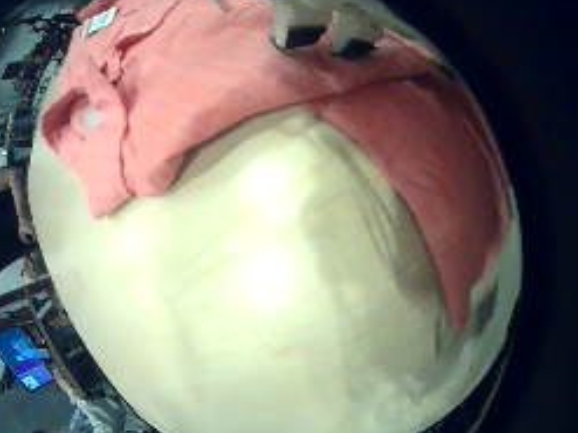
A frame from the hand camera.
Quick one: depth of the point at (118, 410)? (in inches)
About 7.9 in
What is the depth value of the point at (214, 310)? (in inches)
About 3.3 in
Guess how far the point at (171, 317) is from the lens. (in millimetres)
About 87 mm
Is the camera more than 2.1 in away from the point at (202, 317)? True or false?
True
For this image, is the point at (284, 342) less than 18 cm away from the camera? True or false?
True
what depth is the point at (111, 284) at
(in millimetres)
About 91 mm
